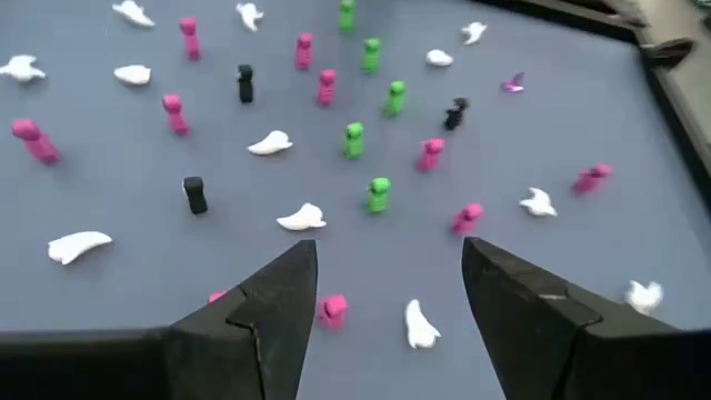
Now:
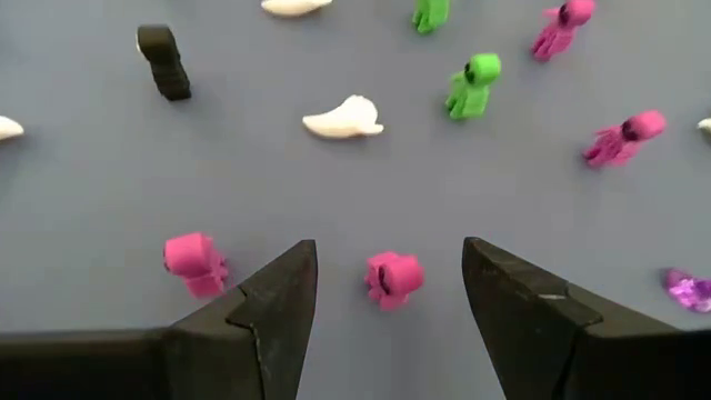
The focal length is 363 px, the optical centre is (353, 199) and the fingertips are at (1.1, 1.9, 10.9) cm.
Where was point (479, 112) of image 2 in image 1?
[383, 208]
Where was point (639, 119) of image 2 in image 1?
[467, 208]
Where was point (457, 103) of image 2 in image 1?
[370, 204]
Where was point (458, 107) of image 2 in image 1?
[371, 206]
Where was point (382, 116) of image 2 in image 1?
[325, 215]
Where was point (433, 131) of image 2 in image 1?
[358, 221]
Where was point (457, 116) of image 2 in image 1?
[372, 211]
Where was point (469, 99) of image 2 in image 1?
[375, 201]
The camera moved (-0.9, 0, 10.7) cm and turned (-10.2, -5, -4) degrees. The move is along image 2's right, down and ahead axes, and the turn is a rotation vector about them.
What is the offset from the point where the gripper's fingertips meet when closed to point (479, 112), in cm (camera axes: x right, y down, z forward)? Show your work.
Same point in image 1: (383, 208)
Lens distortion: small
Corrected for the turn = (383, 208) rotated by (10.2, 5, 4) degrees = (417, 146)
Disparity in x = 417 - 479 = -62 px
Pixels from centre = 417 - 353 = 64 px
Depth = (focal length * move right - pixels from centre * move ahead) / disparity = (363 * (-0.9) - 64 * 10.7) / (-62) = (-326.7 - 684.8) / (-62) = -1011.5 / (-62) = 16.3 cm
Right of the camera = (x - centre x) * depth / focal length = (479 - 353) * 16.3 / 363 = 5.7 cm
Down from the camera = (y - centre y) * depth / focal length = (112 - 199) * 16.3 / 363 = -3.9 cm
From the fingertips = (right, down, depth) - fingertips = (5.7, -3.9, 16.3) - (1.1, 1.9, 10.9) = (4.6, -5.8, 5.4) cm
Would the fingertips close on that exact spot? no
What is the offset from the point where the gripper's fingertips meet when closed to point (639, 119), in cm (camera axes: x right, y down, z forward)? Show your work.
Same point in image 1: (467, 208)
Lens distortion: small
Corrected for the turn = (467, 208) rotated by (10.2, 5, 4) degrees = (506, 152)
Disparity in x = 506 - 639 = -133 px
Pixels from centre = 506 - 353 = 153 px
Depth = (focal length * move right - pixels from centre * move ahead) / disparity = (363 * (-0.9) - 153 * 10.7) / (-133) = (-326.7 - 1637.1) / (-133) = -1963.8 / (-133) = 14.8 cm
Right of the camera = (x - centre x) * depth / focal length = (639 - 353) * 14.8 / 363 = 11.7 cm
Down from the camera = (y - centre y) * depth / focal length = (119 - 199) * 14.8 / 363 = -3.3 cm
From the fingertips = (right, down, depth) - fingertips = (11.7, -3.3, 14.8) - (1.1, 1.9, 10.9) = (10.6, -5.2, 3.9) cm
Would the fingertips close on that exact spot? no
